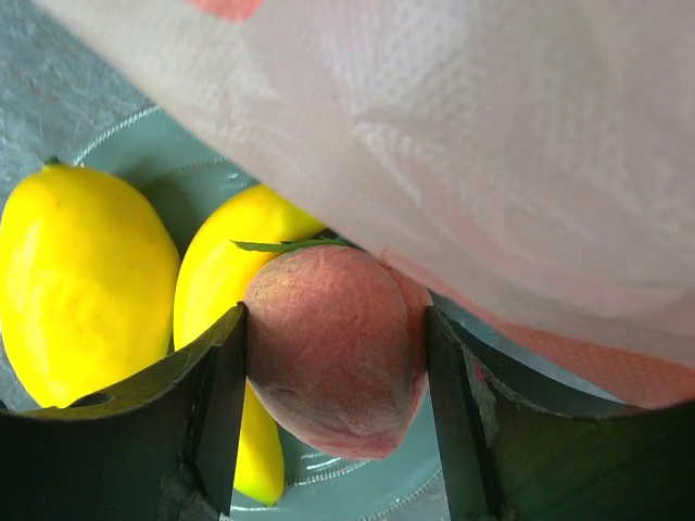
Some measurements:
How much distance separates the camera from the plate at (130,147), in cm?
The plate at (130,147) sits about 19.3 cm away.
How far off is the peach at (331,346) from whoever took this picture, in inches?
About 5.0 in from the camera.
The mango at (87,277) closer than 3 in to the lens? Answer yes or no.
no
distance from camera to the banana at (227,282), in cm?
The depth is 16.0 cm.
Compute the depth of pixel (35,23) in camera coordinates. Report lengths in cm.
18.9 cm from the camera.
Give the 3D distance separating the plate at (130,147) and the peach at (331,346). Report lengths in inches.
About 5.4 in, straight-line.
